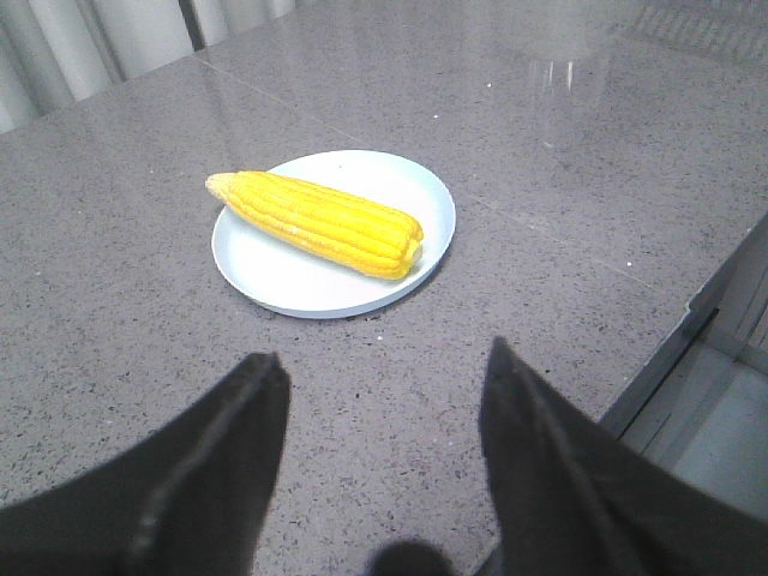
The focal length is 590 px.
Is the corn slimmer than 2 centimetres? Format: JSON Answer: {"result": false}
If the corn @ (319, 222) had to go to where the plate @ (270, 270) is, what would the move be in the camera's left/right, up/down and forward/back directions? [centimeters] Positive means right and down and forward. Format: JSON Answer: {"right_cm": -3.9, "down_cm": 3.4, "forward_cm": 2.4}
